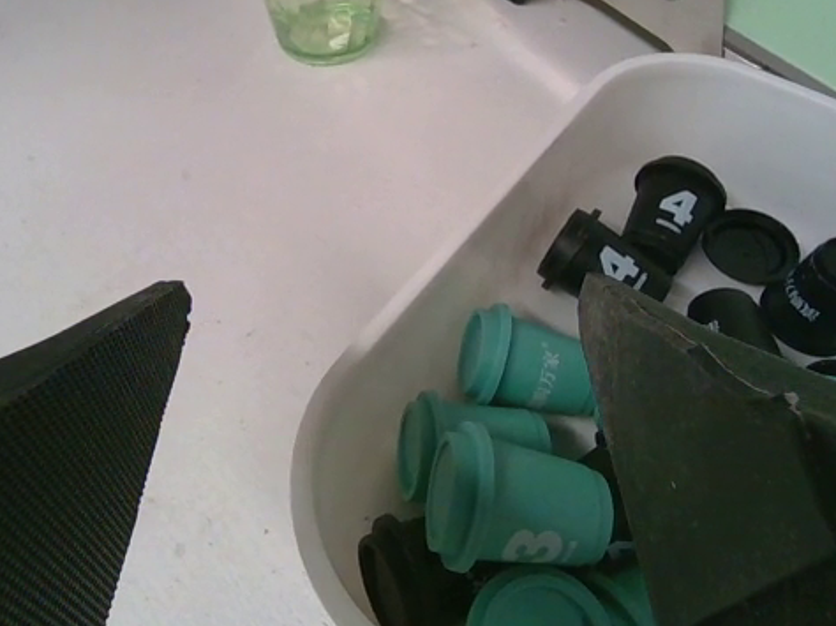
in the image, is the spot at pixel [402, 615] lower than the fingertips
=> Yes.
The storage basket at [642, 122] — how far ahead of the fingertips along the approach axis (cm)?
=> 12.7cm.
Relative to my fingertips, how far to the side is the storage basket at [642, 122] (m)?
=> Approximately 0.111m right.
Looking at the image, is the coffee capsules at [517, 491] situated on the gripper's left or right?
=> That's right.
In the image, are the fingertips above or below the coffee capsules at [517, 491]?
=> The fingertips appear above the coffee capsules at [517, 491] in the image.
